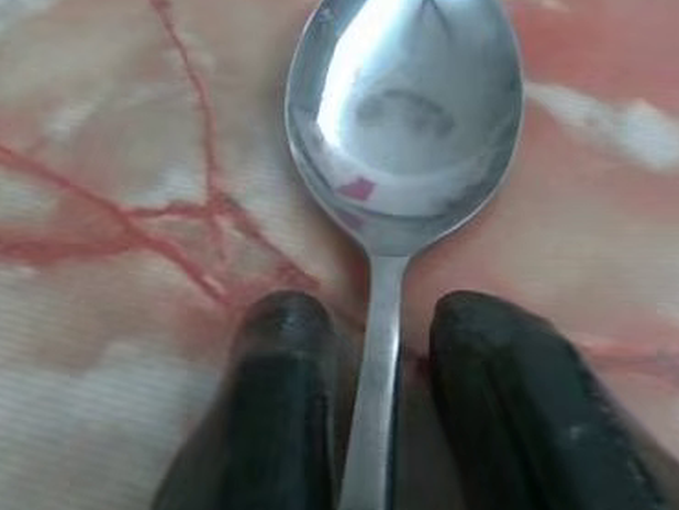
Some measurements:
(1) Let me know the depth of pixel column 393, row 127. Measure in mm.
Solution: 129 mm
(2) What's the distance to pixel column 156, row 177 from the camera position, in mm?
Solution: 121 mm
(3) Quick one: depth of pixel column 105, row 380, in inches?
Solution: 4.0 in
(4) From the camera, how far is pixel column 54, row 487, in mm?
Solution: 94 mm
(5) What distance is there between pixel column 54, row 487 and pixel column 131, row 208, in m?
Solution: 0.045 m
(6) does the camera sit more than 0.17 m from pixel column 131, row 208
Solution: No
